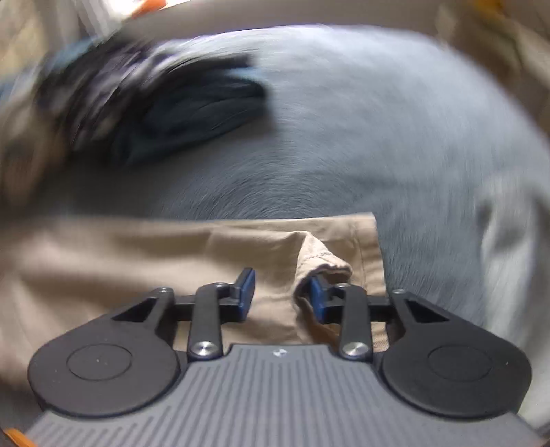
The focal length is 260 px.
Question: At what distance from the camera does the spot at pixel (207, 139) appear?
A: 21.1 centimetres B: 14.5 centimetres C: 30.8 centimetres
Answer: C

Question: Camera-to-spot at pixel (121, 412) range?
A: 3.2 centimetres B: 14.3 centimetres C: 30.6 centimetres D: 6.7 centimetres
Answer: A

Question: The spot at pixel (442, 390) or the spot at pixel (209, 337): which one is nearer the camera?
A: the spot at pixel (209, 337) B: the spot at pixel (442, 390)
Answer: B

Question: Distance, the spot at pixel (135, 148) to the spot at pixel (207, 139)?
A: 10.1 centimetres B: 17.1 centimetres
Answer: A

